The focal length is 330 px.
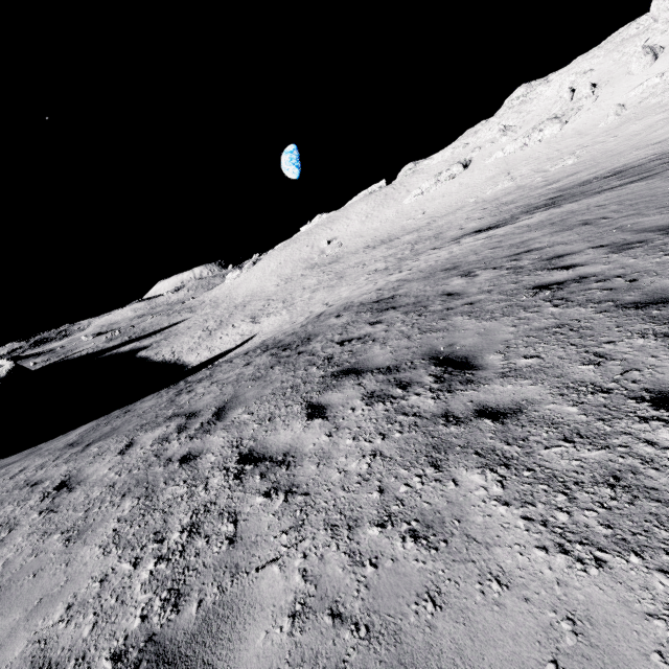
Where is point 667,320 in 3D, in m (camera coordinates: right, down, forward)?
(3.52, -0.15, 3.53)

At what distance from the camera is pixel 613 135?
36344 mm

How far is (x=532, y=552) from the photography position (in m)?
1.90

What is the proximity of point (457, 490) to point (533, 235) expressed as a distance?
11.9 meters

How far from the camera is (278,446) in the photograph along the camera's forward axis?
13.4ft

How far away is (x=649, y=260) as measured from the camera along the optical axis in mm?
5355

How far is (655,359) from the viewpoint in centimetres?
304

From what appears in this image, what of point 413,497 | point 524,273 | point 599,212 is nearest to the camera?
point 413,497

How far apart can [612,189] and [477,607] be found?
20.7 metres

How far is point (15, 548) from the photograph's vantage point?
4148mm

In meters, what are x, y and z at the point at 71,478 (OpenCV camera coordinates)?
(-4.63, 2.53, 5.89)

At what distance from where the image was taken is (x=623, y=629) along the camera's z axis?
147cm

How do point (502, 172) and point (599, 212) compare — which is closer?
point (599, 212)

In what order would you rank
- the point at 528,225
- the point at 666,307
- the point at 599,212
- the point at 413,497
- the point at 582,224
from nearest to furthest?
the point at 413,497 < the point at 666,307 < the point at 582,224 < the point at 599,212 < the point at 528,225

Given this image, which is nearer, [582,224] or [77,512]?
[77,512]

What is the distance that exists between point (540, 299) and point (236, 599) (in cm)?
576

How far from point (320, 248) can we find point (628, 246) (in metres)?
67.8

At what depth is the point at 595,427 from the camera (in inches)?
102

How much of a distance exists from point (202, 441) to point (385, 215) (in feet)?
223

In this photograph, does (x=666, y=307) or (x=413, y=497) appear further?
(x=666, y=307)

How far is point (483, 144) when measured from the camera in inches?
2461

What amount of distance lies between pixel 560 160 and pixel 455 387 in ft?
161

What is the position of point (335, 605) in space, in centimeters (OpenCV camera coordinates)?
(0, 164, 203)
